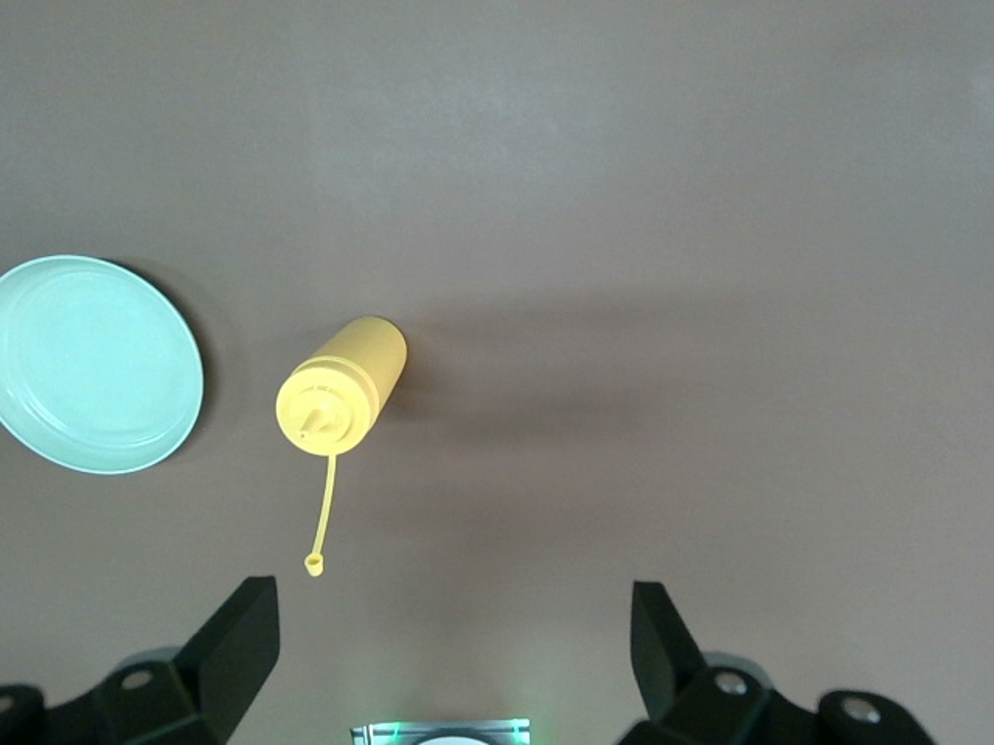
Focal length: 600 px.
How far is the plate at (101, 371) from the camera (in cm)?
55.8
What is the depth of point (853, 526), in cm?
59.8
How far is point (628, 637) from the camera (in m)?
0.634
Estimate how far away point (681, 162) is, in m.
0.501
